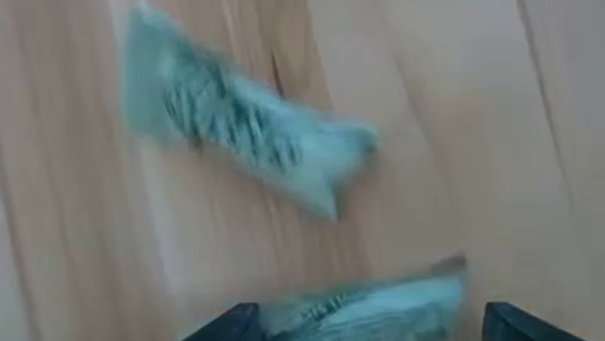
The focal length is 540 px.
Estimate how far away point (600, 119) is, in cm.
11.3
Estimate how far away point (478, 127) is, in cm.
11.5
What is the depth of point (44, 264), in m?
0.120
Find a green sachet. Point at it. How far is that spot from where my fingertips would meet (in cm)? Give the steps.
Where the fingertips would meet: at (378, 329), depth ≈ 11.0 cm
Green sachet: at (193, 102), depth ≈ 11.1 cm
Forward = object depth - fingertip depth = 11.1 - 11.0 = 0.1 cm
Right of the fingertips ≈ -3.8 cm
Down from the fingertips ≈ -4.6 cm
Straight-line distance = sqrt(forward^2 + right^2 + down^2) = sqrt(0.1^2 + (-3.8)^2 + (-4.6)^2) = 6.0 cm
